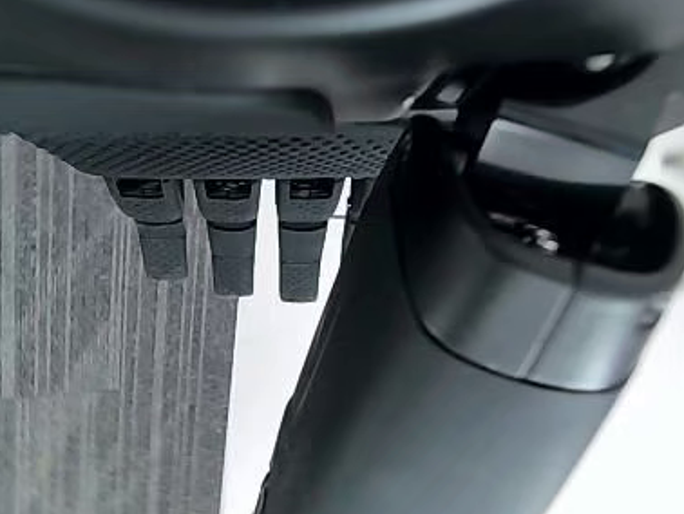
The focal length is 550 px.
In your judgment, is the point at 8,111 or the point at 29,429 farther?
the point at 29,429

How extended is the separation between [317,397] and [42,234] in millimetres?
557

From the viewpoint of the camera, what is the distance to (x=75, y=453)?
1.918 ft

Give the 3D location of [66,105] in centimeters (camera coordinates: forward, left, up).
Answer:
(6.0, 3.1, 1.7)

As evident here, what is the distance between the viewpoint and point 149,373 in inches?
24.63

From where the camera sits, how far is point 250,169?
0.348 feet

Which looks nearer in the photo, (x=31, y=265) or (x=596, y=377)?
(x=596, y=377)

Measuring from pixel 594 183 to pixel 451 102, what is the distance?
18mm

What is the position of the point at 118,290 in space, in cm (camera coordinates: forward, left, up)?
(59.3, 25.2, -3.8)

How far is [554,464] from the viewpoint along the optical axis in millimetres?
69

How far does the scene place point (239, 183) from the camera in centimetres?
13.9

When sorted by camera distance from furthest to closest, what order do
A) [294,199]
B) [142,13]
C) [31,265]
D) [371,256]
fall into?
[31,265] → [294,199] → [371,256] → [142,13]

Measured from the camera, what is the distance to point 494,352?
0.200 feet

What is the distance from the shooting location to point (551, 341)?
6.0cm

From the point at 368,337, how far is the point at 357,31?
0.112 ft

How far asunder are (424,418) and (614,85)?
4.1 cm

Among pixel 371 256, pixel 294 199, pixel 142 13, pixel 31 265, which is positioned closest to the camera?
pixel 142 13

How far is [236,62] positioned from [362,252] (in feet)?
0.089

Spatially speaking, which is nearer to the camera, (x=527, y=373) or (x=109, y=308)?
(x=527, y=373)

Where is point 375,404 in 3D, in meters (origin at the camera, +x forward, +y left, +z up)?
(0.067, -0.004, -0.018)

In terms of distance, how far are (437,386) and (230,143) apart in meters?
0.056

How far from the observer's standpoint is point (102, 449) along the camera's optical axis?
0.602 meters

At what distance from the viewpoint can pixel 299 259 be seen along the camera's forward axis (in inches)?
7.44
